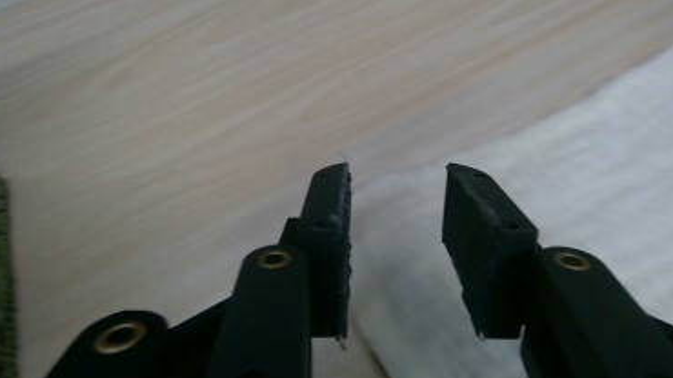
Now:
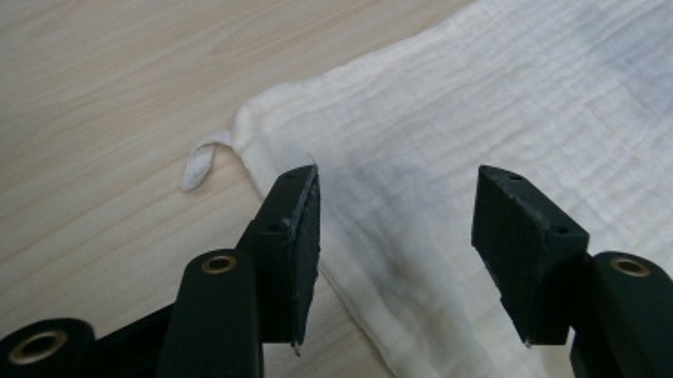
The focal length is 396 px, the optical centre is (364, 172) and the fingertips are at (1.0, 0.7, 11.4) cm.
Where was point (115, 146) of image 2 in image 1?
[188, 239]
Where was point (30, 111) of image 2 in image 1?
[100, 184]
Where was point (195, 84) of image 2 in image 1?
[281, 161]
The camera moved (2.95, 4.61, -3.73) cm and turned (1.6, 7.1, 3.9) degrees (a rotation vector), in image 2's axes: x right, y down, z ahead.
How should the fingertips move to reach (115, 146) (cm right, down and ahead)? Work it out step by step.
In image 1: (188, 239)
Lens distortion: small
With the camera's turn undone = (188, 239) rotated by (-1.6, -7.1, -3.9) degrees = (130, 270)
Parallax in y = 270 − 146 = 124 px
Pixels from centre = 270 − 172 = 98 px
Depth = (focal length × move down − pixels from centre × move ahead) / parallax = (396 × 4.61 − 98 × (-3.73)) / 124 = (1825.56 − (-365.54)) / 124 = 2191.1 / 124 = 17.7 cm
Right of the camera = (x − centre x) × depth / focal length = (115 − 364) × 17.7 / 396 = -11.1 cm
Down from the camera = (y − centre y) × depth / focal length = (146 − 172) × 17.7 / 396 = -1.2 cm
Offset = (right, down, depth) − fingertips = (-11.1, -1.2, 17.7) − (1.0, 0.7, 11.4) = (-12.1, -1.9, 6.3) cm
Would closing now pinch that exact spot? no
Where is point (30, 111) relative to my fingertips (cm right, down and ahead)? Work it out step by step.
In image 1: (100, 184)
Lens distortion: small
With the camera's turn undone = (100, 184) rotated by (-1.6, -7.1, -3.9) degrees = (24, 218)
Parallax in y = 218 − 111 = 107 px
Pixels from centre = 218 − 172 = 46 px
Depth = (focal length × move down − pixels from centre × move ahead) / parallax = (396 × 4.61 − 46 × (-3.73)) / 107 = (1825.56 − (-171.58)) / 107 = 1997.14 / 107 = 18.7 cm
Right of the camera ≈ -16.0 cm
Down from the camera ≈ -2.9 cm
Offset = (right, down, depth) − fingertips = (-16.0, -2.9, 18.7) − (1.0, 0.7, 11.4) = (-17.0, -3.6, 7.3) cm
Would closing now pinch that exact spot? no
